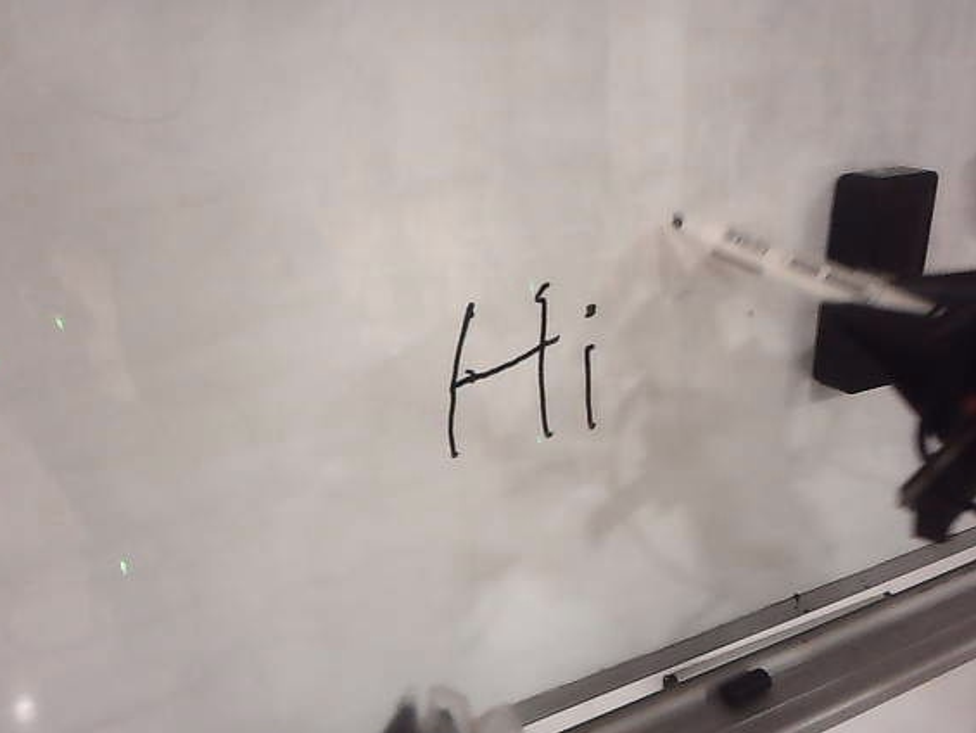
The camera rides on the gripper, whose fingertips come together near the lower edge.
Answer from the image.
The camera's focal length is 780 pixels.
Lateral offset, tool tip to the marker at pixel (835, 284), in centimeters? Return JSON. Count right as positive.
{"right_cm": 14.8}
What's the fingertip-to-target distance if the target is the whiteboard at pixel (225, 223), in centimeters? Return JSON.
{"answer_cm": 25.9}
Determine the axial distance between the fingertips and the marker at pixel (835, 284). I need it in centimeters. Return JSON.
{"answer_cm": 25.0}
